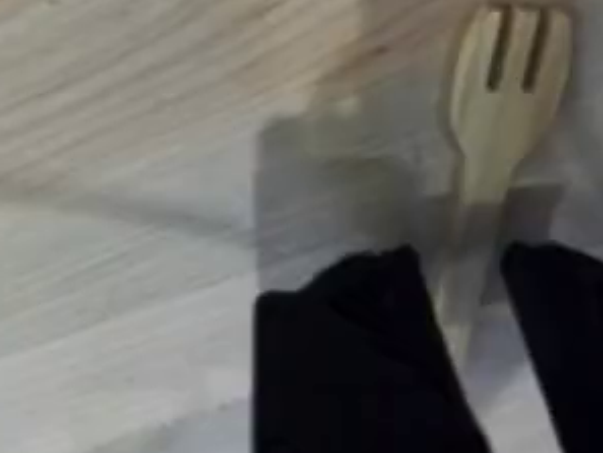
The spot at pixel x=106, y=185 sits 18.6 cm from the camera.
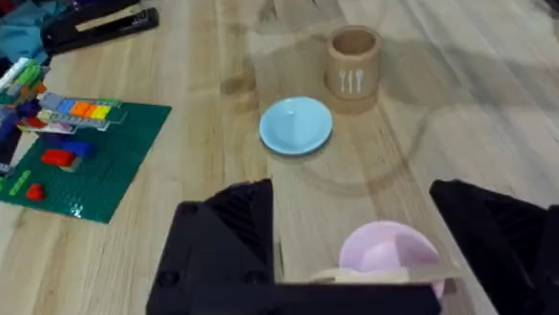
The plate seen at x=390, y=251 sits 28.7 cm from the camera.
